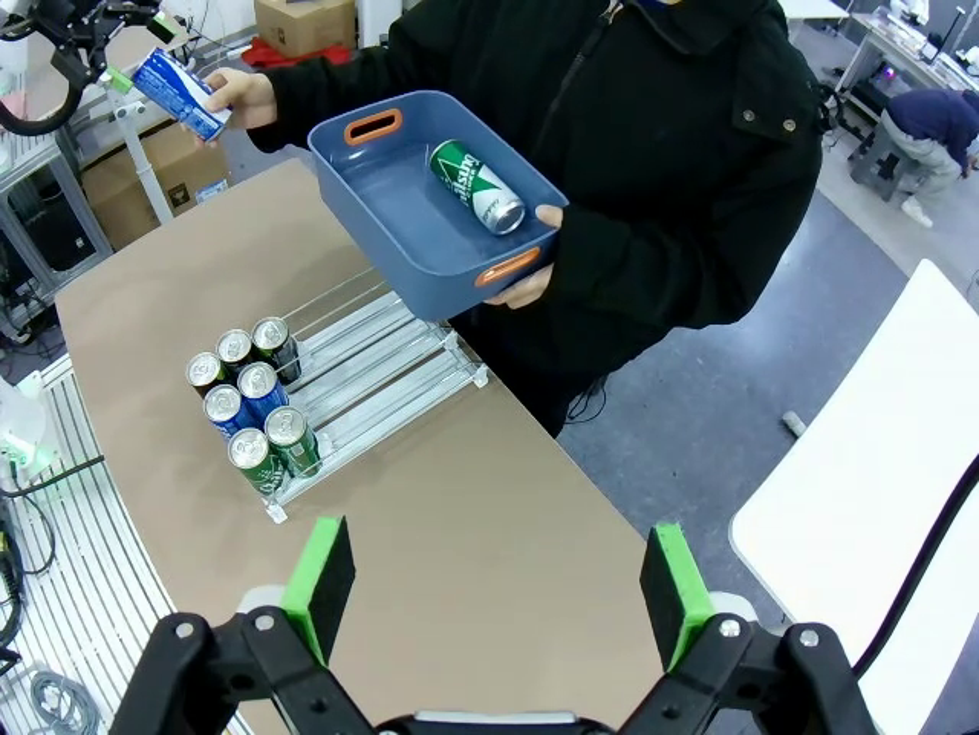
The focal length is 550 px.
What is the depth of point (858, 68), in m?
3.026
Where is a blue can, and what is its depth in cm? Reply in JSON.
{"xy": [164, 80], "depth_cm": 46.9}
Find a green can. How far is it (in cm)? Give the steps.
Position in the image: (470, 179)
Endpoints: (463, 201), (492, 171)
Apparent size = √((492 - 463)² + (201 - 171)²) = 42 px
Actual size ≈ 4.9 cm
Distance from the camera = focal length · actual size / apparent size = 550 · 4.9 / 42 = 64.2 cm
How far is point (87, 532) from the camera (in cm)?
77.7
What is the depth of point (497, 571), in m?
0.711
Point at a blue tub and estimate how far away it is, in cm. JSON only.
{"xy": [419, 236], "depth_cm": 63.9}
